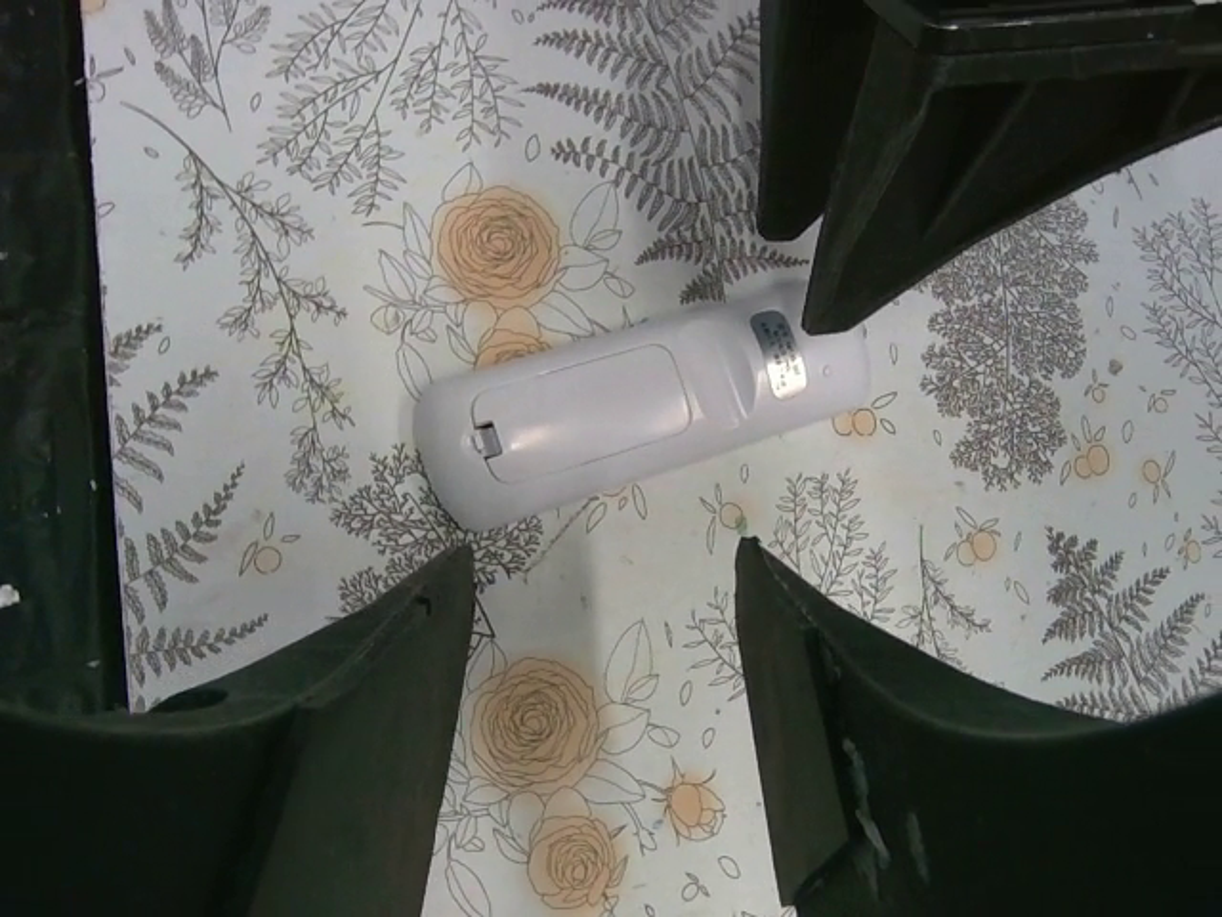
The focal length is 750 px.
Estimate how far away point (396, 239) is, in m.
0.229
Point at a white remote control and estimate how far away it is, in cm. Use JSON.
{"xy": [545, 430], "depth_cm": 21.1}
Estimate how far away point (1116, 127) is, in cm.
15.9
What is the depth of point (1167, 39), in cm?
13.5
